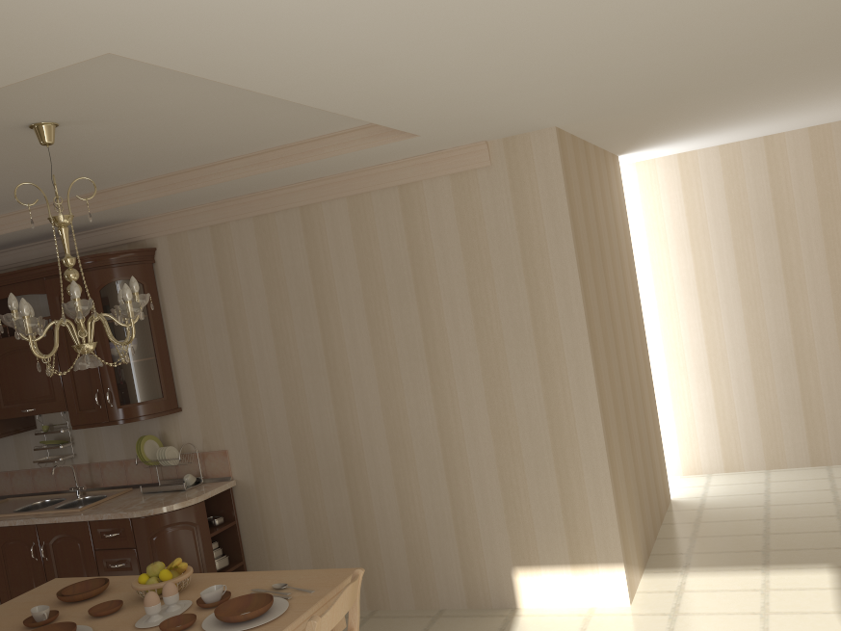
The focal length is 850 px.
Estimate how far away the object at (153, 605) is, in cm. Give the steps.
Opposite edges: (148, 591), (155, 616)
Physical size ≈ 9.6 cm
Size in pixels = √((155 - 148)² + (616 - 591)²) = 26 px
Distance = focal length × physical size / size in pixels = 850 × 9.6 / 26 = 313.8 cm
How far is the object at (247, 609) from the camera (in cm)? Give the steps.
Opposite edges: (214, 614), (273, 599)
Physical size ≈ 21.1 cm
Size in pixels = √((273 - 214)² + (614 - 599)²) = 61 px
Distance = focal length × physical size / size in pixels = 850 × 21.1 / 61 = 294.0 cm
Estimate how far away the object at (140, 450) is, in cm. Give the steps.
Opposite edges: (143, 435), (143, 463)
Physical size ≈ 16.9 cm
Size in pixels = 463 - 435 = 28 px
Distance = focal length × physical size / size in pixels = 850 × 16.9 / 28 = 513.0 cm
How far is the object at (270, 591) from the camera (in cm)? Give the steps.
Opposite edges: (251, 589), (290, 593)
Physical size ≈ 14.5 cm
Size in pixels = √((290 - 251)² + (593 - 589)²) = 39 px
Distance = focal length × physical size / size in pixels = 850 × 14.5 / 39 = 316.0 cm
